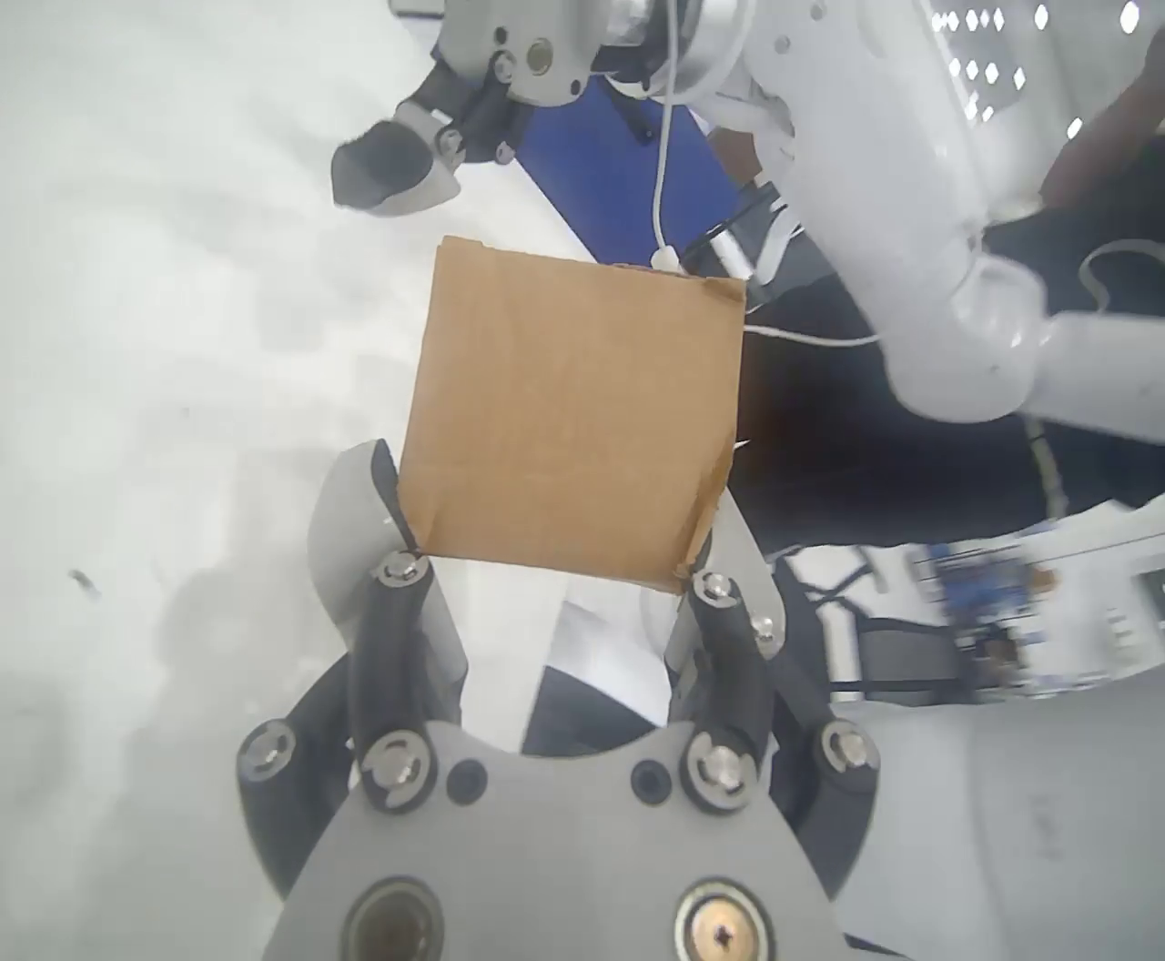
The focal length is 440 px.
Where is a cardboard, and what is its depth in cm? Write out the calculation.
Position in the image: (572, 421)
Opposite edges: (415, 391), (733, 440)
Size in the image = √((733 - 415)² + (440 - 391)²) = 322 px
Physical size ≈ 7.5 cm
Distance from the camera = focal length × physical size / size in the image = 440 × 7.5 / 322 = 10.2 cm
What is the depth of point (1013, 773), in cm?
27.2
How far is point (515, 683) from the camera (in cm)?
25.5
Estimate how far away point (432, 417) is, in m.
0.098
